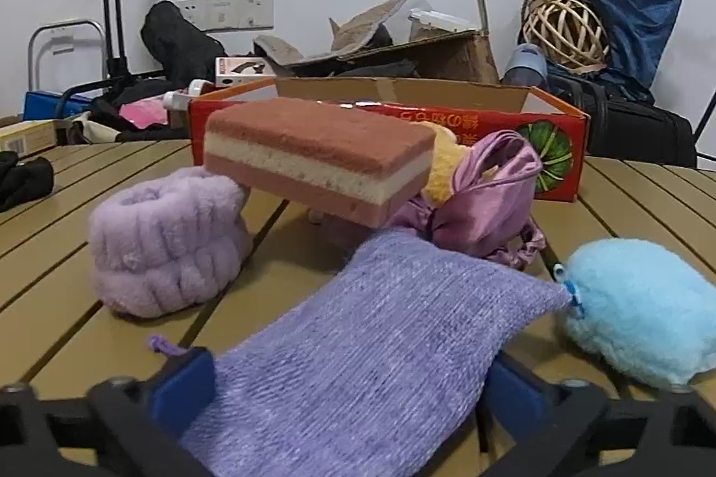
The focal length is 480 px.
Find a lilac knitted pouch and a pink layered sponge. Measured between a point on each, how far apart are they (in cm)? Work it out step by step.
Lilac knitted pouch: pixel (368, 358), depth ≈ 14.2 cm
Pink layered sponge: pixel (322, 157), depth ≈ 20.7 cm
Difference across the image ≈ 7.4 cm
Depth difference = 20.7 − 14.2 = 6.5 cm
Straight-line distance = √(difference across the image² + depth difference²) = √(7.4² + 6.5²) = 9.8 cm
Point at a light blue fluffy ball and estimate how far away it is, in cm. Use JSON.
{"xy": [646, 313], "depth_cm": 15.6}
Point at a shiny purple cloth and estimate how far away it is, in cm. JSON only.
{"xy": [491, 196], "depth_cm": 23.7}
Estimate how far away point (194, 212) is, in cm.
20.3
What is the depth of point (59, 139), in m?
0.71
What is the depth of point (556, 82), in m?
0.63
